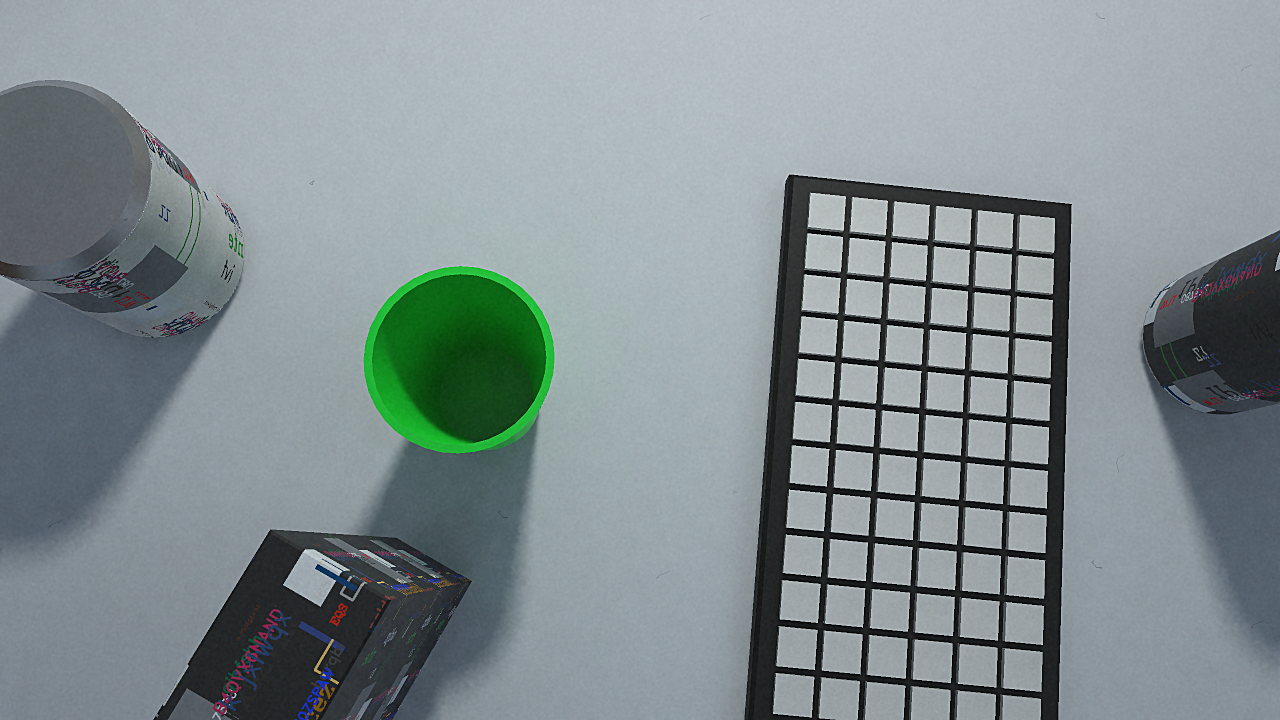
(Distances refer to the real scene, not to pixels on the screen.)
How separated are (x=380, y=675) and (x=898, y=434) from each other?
23.9 cm

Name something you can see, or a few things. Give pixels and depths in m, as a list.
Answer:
- cup (459, 360): 0.476 m

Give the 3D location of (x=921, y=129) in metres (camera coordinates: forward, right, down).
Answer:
(0.507, 0.133, -0.109)

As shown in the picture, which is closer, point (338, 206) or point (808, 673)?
point (808, 673)

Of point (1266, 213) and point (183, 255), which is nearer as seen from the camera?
point (183, 255)

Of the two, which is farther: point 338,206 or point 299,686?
point 338,206

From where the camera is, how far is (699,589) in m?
0.466

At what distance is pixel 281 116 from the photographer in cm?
49.7

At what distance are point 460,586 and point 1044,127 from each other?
13.41 inches

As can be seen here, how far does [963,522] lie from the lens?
460 mm

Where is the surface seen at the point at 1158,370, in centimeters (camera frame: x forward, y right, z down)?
(48.0, 23.2, 0.5)

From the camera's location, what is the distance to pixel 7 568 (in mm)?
457

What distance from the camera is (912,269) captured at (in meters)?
0.477

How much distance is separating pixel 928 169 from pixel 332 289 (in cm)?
28.0

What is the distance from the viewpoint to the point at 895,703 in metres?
0.444

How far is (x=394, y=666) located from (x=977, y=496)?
0.251 meters

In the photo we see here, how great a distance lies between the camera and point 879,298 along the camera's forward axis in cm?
47.4

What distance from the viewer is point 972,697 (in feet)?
1.461
